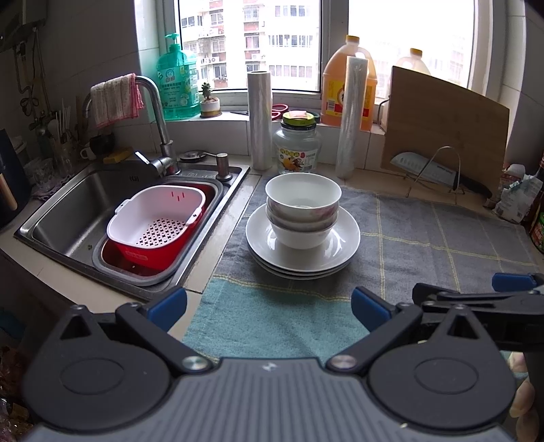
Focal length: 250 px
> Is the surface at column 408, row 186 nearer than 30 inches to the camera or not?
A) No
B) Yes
B
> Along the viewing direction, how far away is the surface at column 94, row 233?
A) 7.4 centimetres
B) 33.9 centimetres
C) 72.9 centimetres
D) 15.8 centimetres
C
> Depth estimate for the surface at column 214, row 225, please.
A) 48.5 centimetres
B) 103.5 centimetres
A
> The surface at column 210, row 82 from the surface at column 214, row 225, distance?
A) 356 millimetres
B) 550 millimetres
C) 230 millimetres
B
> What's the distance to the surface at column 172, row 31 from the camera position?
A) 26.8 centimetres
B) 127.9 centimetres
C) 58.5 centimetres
C
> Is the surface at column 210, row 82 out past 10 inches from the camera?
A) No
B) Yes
B
